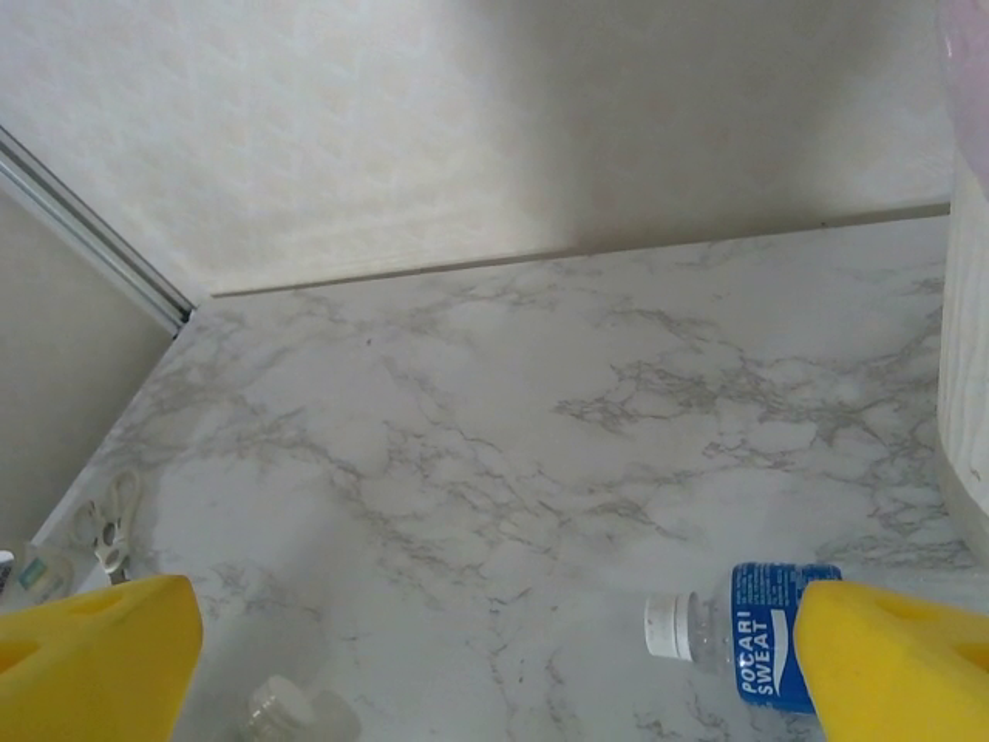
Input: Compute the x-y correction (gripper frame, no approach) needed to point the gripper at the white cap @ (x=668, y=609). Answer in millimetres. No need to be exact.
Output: 82 mm right; 154 mm down.
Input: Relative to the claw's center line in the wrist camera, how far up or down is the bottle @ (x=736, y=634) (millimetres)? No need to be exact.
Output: 142 mm down.
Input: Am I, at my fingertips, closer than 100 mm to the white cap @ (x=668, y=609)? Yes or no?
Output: No.
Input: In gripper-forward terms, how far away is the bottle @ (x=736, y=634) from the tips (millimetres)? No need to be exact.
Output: 126 mm.
